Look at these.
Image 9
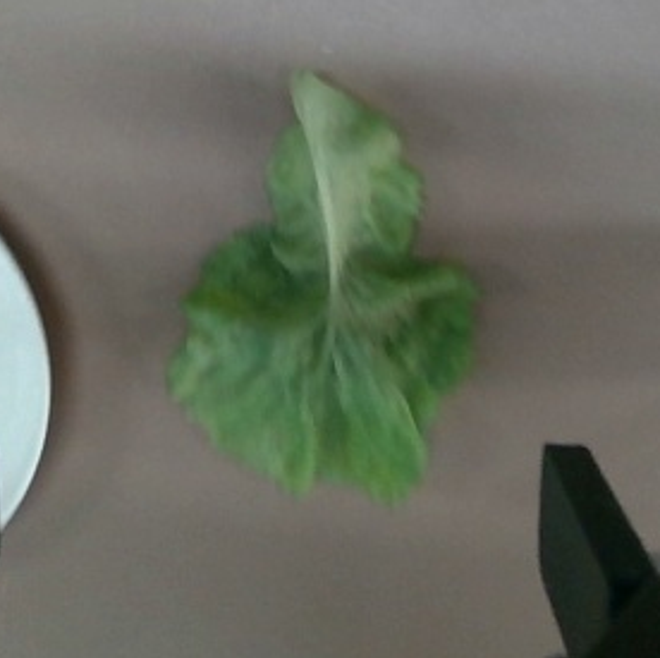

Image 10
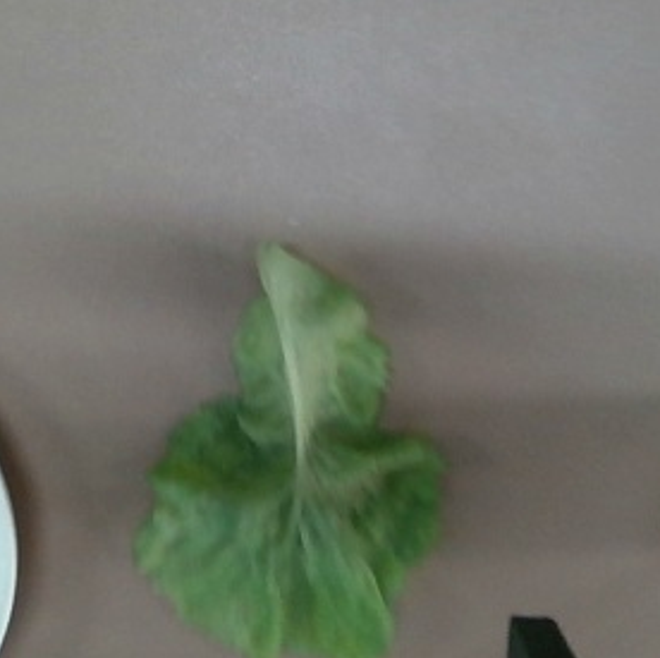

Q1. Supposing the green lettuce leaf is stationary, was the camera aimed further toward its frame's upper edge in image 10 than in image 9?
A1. yes

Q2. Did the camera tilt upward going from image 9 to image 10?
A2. yes

